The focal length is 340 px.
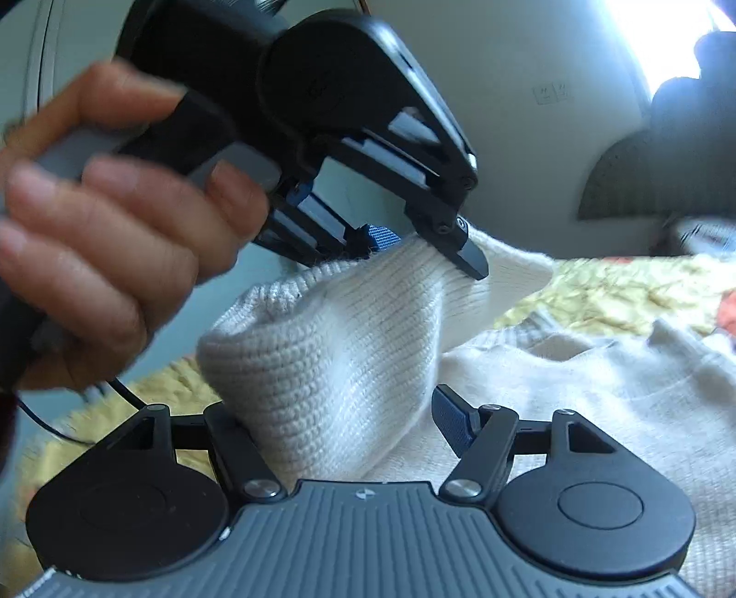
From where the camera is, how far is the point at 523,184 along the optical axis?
129.2cm

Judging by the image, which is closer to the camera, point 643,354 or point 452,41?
point 643,354

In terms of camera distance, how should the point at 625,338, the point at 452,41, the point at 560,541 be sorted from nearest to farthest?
the point at 560,541, the point at 625,338, the point at 452,41

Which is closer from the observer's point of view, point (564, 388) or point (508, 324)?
point (564, 388)

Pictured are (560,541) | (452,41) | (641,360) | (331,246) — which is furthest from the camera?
(452,41)

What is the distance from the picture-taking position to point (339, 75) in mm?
91

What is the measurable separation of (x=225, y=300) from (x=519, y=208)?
48.02 inches

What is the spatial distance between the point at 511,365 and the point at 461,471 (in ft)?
0.84

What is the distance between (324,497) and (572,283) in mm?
551

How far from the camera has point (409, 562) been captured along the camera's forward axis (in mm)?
40

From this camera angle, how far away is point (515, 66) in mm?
1107

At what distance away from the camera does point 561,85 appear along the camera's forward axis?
1.02 meters

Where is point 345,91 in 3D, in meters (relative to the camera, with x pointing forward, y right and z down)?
(0.096, -0.005, -0.070)

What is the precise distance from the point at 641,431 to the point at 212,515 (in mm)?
243

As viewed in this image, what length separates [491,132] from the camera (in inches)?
51.11

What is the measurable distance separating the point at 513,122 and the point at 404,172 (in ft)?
4.78

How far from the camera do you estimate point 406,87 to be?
9.4 cm

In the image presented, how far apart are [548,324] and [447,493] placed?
0.33 metres

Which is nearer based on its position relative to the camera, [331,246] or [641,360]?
[331,246]

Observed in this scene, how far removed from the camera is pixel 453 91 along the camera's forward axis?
132.8cm

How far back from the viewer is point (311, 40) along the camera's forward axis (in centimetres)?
8.0

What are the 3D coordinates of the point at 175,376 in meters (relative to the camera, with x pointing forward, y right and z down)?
(0.477, -0.295, 0.109)

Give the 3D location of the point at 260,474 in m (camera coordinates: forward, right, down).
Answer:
(0.062, -0.021, 0.034)
